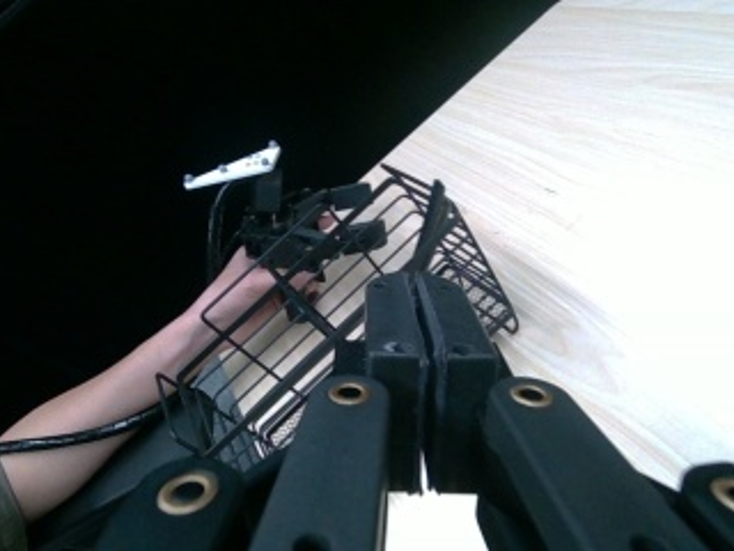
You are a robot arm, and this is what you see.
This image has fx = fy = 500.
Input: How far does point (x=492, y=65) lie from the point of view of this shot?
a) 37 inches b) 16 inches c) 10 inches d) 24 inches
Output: d)
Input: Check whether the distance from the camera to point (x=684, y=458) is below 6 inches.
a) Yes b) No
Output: b)
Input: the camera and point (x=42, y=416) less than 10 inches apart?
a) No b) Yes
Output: a)
